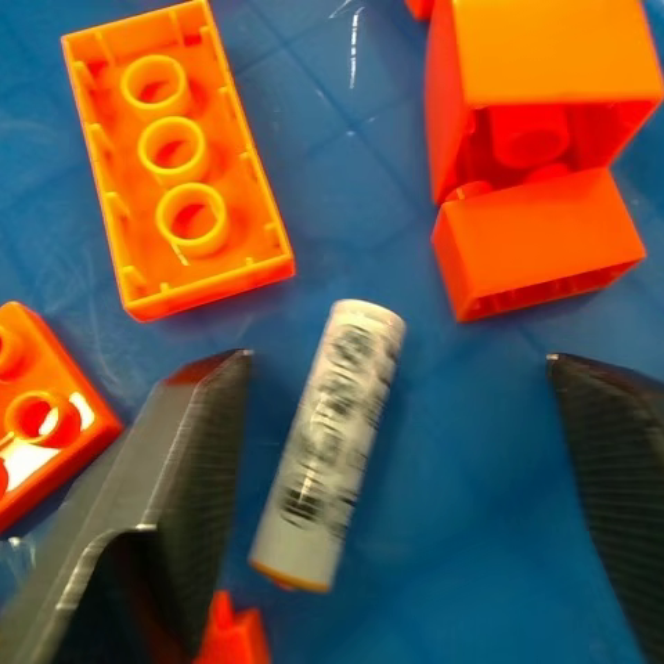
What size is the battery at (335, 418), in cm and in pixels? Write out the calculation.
Physical size ≈ 4.9 cm
Endpoints: (286, 585), (370, 303)
Size in pixels = √((370 − 286)² + (585 − 303)²) = 294 px
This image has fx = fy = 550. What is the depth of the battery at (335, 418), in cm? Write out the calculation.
Distance = focal length × physical size ÷ size in pixels = 550 × 4.9 ÷ 294 = 9.2 cm
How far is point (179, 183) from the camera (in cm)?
10.5
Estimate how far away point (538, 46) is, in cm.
8.4
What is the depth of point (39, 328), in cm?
10.2
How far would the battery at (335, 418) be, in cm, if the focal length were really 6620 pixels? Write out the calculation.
Distance = focal length × physical size ÷ size in pixels = 6620 × 4.9 ÷ 294 = 110.3 cm
